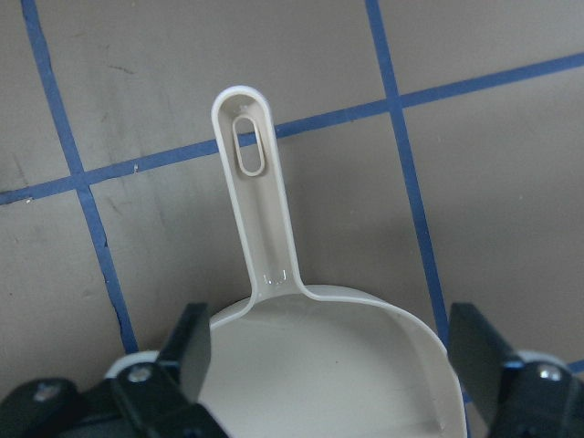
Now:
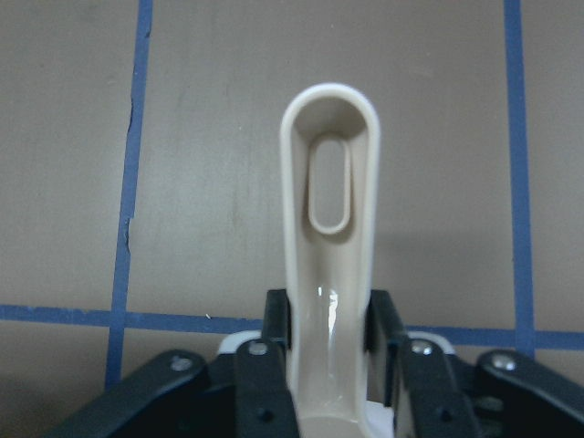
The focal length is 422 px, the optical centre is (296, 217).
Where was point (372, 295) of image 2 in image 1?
on the gripper
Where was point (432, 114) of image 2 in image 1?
[369, 259]
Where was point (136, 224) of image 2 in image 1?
hidden
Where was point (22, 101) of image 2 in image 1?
out of view
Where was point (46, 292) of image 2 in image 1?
out of view
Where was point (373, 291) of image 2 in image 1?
on the gripper
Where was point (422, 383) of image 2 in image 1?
on the gripper
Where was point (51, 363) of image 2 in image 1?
out of view
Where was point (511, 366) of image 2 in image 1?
on the gripper
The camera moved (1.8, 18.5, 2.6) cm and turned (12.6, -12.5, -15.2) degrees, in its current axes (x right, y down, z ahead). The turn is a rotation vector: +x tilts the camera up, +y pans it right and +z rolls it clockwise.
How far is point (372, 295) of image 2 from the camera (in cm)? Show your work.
Same point in image 1: it moves with the camera, so can't triangulate
Depth ≈ 14.8 cm
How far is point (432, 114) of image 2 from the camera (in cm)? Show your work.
Same point in image 1: (369, 259)
Lens distortion: small
Without the rotation = (369, 259) rotated by (-12.6, 12.5, 15.2) degrees = (446, 395)
Shift in y = 395 - 114 = 281 px
Pixels from centre = 395 - 217 = 178 px
Depth = (focal length × move down - pixels from centre × move ahead) / shift = (422 × 18.5 - 178 × 2.6) / 281 = (7807 - 462.8) / 281 = 7344.2 / 281 = 26.1 cm
